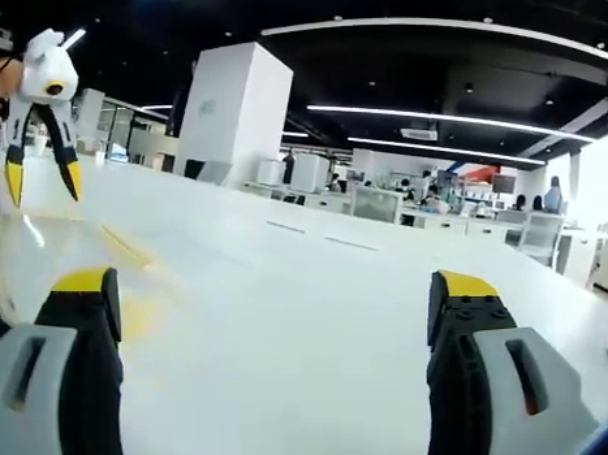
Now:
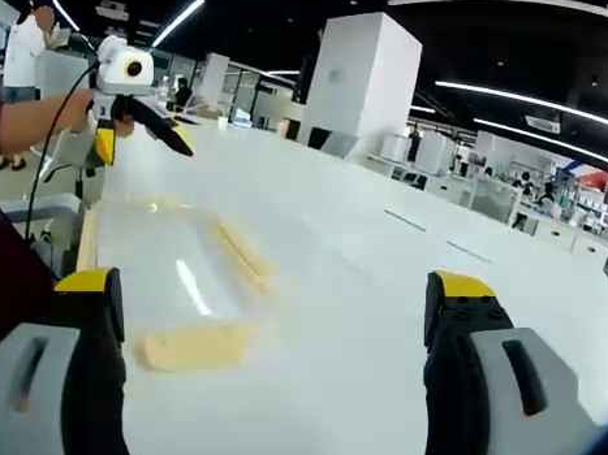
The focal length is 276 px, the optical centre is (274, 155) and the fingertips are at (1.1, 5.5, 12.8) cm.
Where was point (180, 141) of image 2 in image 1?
[69, 176]
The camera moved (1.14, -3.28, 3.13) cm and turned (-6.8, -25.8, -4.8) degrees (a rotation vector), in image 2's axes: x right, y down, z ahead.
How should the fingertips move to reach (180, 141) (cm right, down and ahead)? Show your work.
In image 1: (69, 176)
Lens distortion: too large to triangulate
Depth ~ 33.7 cm
Right of the camera ~ -12.0 cm
Down from the camera ~ -1.9 cm
From the fingertips = (right, down, depth) - fingertips = (-12.0, -1.9, 33.7) - (1.1, 5.5, 12.8) = (-13.1, -7.4, 20.9) cm
Between the fingers? no
